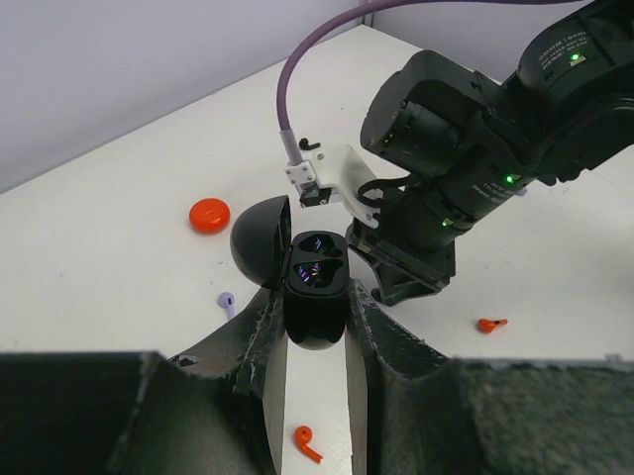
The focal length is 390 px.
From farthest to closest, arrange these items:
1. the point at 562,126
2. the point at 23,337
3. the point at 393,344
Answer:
the point at 23,337 > the point at 562,126 > the point at 393,344

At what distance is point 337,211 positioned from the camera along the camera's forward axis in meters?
0.501

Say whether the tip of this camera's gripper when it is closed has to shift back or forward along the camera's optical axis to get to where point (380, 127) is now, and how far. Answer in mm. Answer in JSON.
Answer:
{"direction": "forward", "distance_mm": 91}

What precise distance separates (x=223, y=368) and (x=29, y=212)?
54.7 centimetres

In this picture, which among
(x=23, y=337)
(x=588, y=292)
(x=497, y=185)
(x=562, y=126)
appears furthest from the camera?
(x=588, y=292)

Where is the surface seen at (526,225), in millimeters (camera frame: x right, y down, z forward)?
(269, -21, 497)

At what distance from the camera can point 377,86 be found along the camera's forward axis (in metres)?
0.690

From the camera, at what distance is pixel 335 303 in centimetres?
12.0

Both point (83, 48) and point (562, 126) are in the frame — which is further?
point (83, 48)

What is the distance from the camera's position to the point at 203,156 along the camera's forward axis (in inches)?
22.03

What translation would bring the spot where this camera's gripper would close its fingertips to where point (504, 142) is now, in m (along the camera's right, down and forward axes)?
(0.113, -0.078, 0.084)

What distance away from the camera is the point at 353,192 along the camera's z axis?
12.05 inches

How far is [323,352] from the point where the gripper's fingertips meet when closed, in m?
0.252

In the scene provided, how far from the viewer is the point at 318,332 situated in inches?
4.99

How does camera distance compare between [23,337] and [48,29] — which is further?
[48,29]

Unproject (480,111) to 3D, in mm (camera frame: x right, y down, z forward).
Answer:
(97, -77, 228)

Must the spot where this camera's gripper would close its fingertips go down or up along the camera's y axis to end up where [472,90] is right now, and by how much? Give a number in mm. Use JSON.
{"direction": "up", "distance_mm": 108}

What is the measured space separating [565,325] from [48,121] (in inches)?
26.86

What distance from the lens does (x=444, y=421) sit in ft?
0.125

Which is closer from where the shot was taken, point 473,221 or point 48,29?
point 473,221

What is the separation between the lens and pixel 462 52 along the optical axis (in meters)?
0.767

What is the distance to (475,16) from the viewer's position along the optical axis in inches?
28.29

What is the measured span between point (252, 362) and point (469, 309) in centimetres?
39.1

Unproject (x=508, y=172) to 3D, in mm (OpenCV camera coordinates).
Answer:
(122, -44, 246)

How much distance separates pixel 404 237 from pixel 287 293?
8.27 inches

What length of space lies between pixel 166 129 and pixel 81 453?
63.5 centimetres

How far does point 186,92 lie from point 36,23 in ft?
0.742
